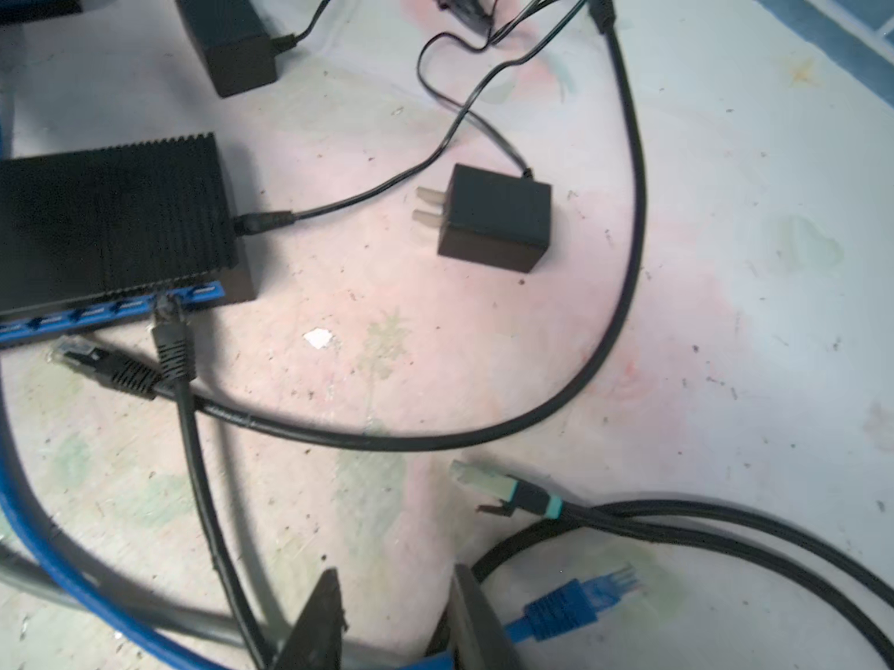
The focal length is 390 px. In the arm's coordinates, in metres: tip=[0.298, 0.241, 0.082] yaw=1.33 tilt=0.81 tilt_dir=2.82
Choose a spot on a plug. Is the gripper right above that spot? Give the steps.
Plug: pixel (495, 220)
Going straight down, the gripper lands at: (371, 555)
Offset right in the picture ≈ 0.053 m
Offset up in the picture ≈ 0.133 m
Picture right, in the arm's axes = (cos(yaw), sin(yaw)) = (cos(1.33), sin(1.33)) = (0.238, 0.971)
Picture up, in the arm's axes = (-sin(yaw), cos(yaw)) = (-0.971, 0.238)
Move = offset right * picture right + offset up * picture up = 0.053 * (0.238, 0.971) + 0.133 * (-0.971, 0.238) = (-0.117, 0.083) m
New position = tip + move = (0.298, 0.241) + (-0.117, 0.083) = (0.181, 0.324) m
Length of the move = sqrt((-0.117)^2 + 0.083^2) = 0.143 m
Lined up (within 0.02 m)? 0.143 >= 0.02, so no
